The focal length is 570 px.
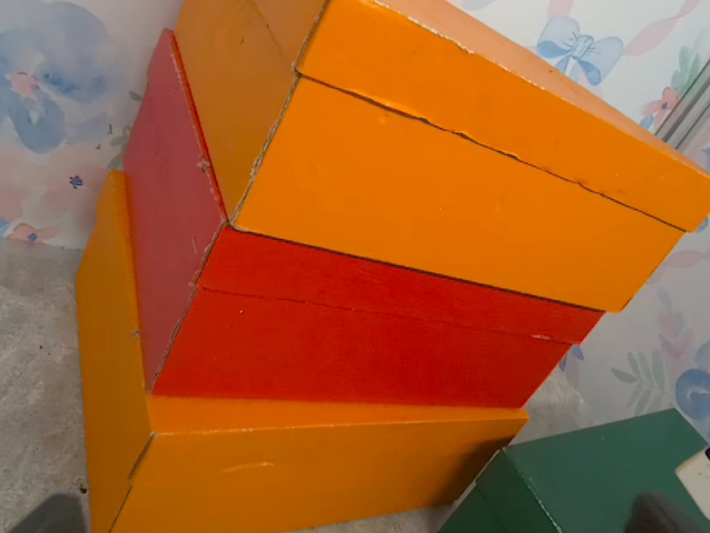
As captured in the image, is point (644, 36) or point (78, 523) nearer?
point (78, 523)

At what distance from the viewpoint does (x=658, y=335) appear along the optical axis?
848 millimetres

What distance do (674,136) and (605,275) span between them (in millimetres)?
530

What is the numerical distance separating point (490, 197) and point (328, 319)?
114 millimetres

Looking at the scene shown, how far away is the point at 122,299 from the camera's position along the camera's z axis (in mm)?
390

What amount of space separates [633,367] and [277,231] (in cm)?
77.1

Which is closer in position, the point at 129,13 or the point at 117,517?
the point at 117,517

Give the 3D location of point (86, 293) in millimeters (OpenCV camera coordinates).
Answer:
(-224, 18, 484)

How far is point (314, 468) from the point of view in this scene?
40.8cm

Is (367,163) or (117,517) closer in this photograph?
(367,163)

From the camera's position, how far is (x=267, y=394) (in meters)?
0.369

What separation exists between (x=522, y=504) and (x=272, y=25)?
36.2 cm

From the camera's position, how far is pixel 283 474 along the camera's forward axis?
397mm

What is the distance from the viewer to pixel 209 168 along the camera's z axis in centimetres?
29.9

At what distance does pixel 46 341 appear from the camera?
466 millimetres

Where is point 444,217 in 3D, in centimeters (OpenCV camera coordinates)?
(4.9, -2.7, 31.3)

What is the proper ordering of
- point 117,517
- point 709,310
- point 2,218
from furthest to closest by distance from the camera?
1. point 709,310
2. point 2,218
3. point 117,517

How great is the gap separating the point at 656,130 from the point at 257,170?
30.54 inches

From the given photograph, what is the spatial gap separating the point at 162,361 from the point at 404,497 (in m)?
0.272

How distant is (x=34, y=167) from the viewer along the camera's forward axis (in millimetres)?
514

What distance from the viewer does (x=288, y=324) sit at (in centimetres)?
33.2

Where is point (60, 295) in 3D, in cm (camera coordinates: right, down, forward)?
(-25.7, 2.0, 50.6)

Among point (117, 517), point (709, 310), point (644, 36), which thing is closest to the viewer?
point (117, 517)
